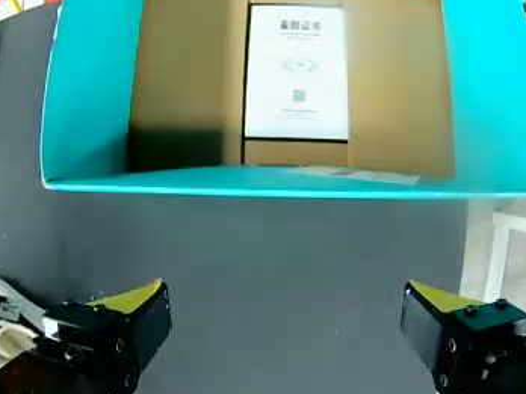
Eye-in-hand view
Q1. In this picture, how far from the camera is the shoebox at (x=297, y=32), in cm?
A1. 34.7

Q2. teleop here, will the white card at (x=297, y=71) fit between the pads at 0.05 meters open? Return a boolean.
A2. false

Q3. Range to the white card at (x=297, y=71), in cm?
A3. 34.7

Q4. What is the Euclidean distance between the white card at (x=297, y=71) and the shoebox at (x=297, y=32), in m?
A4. 0.050

